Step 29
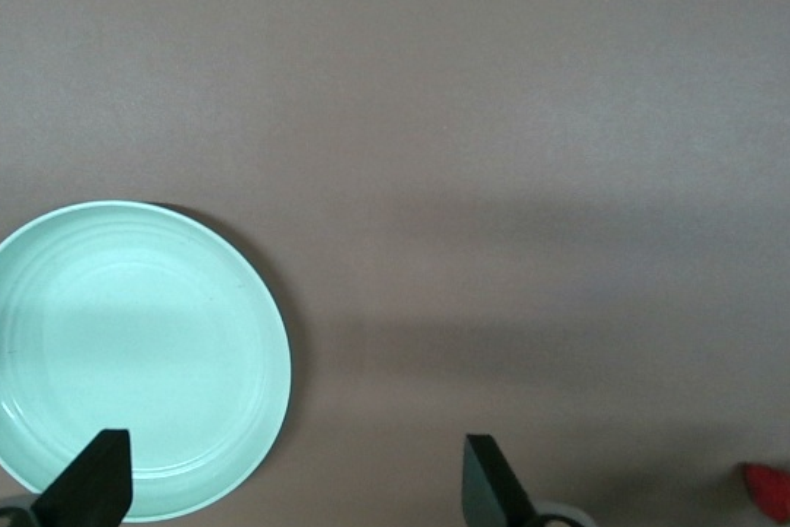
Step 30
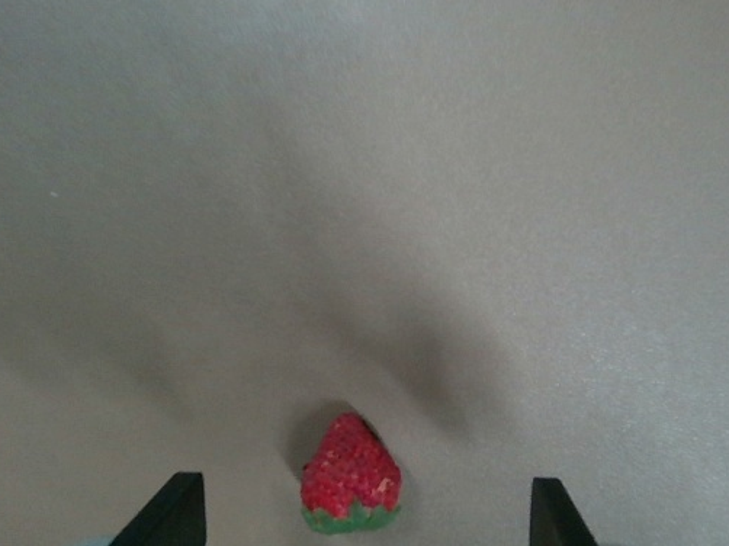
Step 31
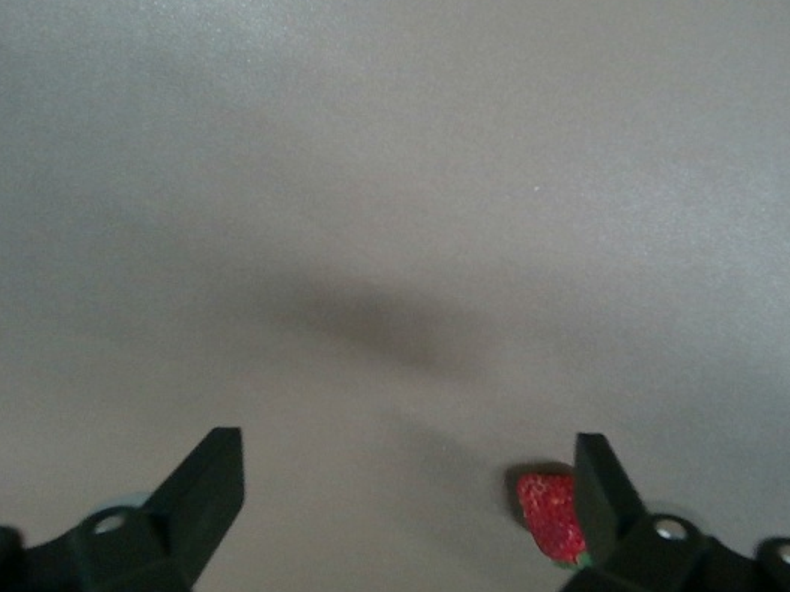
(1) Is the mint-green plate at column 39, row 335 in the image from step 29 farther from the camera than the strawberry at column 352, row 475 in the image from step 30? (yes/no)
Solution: Yes.
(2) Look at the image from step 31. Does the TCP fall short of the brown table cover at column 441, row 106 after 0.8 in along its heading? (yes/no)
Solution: Yes.
